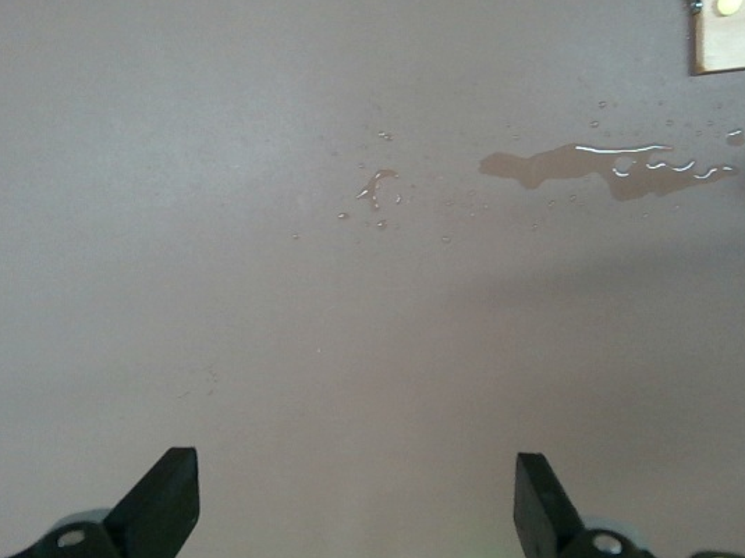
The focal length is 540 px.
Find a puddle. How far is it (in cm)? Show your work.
Pixel: (630, 171)
Endpoints: (481, 171), (737, 171)
Apparent span = 737 - 481 = 256 px
Actual span: about 27.6 cm
Depth = focal length * actual span / apparent span = 540 * 27.6 / 256 = 58.2 cm
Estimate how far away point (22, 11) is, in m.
0.55
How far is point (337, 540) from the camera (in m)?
0.68
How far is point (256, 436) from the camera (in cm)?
64.6
